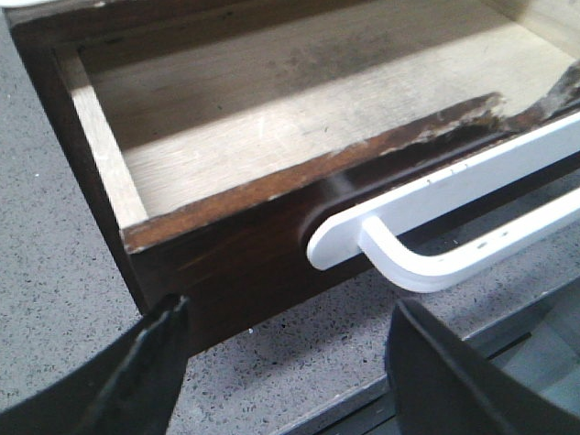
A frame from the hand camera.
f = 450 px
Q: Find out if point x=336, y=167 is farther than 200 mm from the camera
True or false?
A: False.
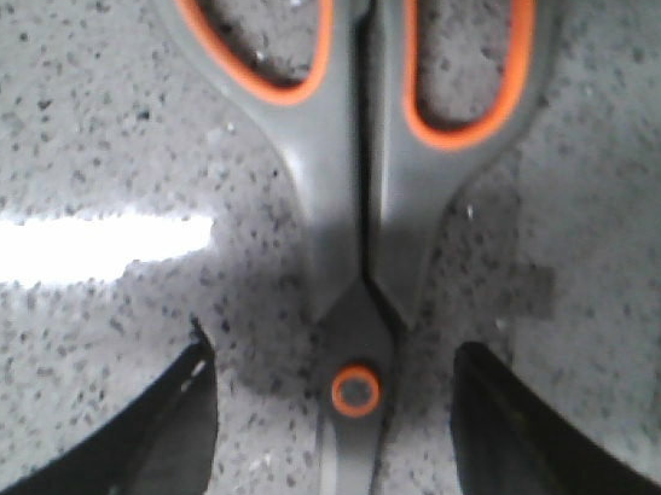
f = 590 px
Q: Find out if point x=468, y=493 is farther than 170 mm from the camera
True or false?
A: False.
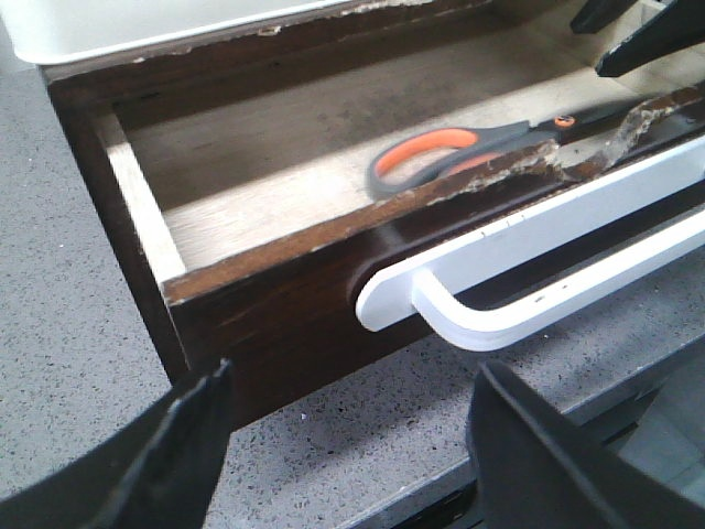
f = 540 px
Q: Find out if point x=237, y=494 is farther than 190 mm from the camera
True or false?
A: True.
